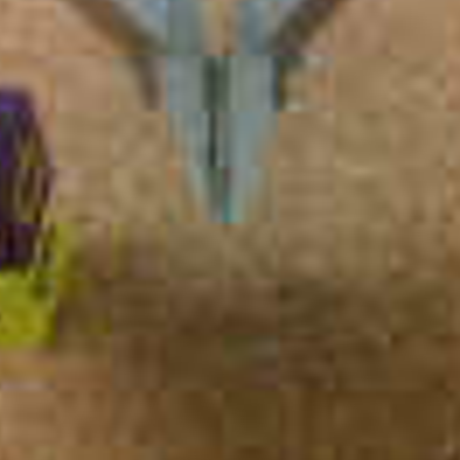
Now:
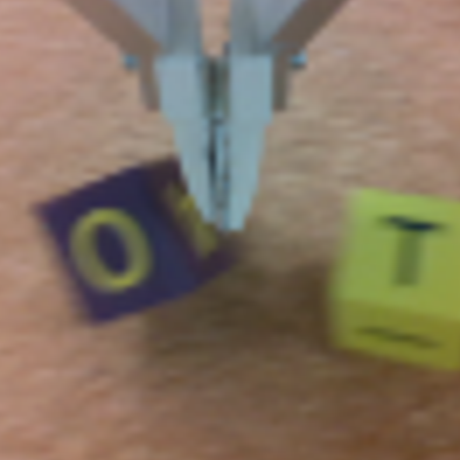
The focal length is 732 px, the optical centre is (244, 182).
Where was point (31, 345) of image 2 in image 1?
out of view
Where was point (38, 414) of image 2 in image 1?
out of view
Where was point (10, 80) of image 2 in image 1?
out of view
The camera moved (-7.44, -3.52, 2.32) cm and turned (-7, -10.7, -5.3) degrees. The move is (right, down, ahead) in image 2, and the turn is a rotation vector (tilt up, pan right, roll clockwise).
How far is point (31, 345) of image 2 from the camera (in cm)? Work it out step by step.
Match in image 1: out of view, so can't triangulate
Depth ≈ 22.0 cm
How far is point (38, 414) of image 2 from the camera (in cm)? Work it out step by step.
Match in image 1: out of view, so can't triangulate
Depth ≈ 20.9 cm
